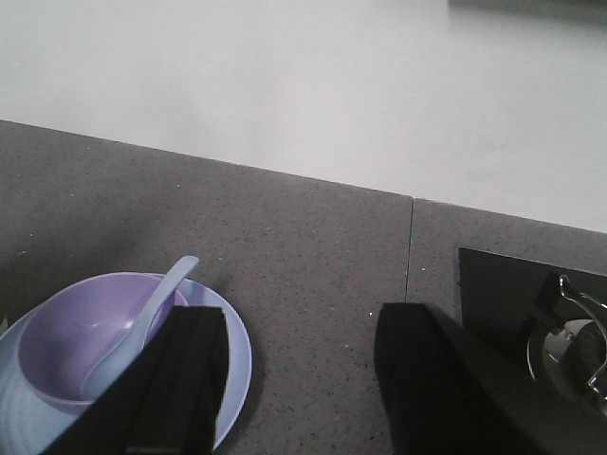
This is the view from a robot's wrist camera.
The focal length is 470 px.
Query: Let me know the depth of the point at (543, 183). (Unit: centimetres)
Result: 63.1
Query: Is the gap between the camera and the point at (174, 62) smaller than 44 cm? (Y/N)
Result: N.
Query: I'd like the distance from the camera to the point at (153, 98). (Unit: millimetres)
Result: 702
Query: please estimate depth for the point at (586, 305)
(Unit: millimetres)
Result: 452
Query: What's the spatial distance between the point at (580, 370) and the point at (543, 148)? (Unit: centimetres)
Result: 29.7
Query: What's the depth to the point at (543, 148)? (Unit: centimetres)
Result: 60.5
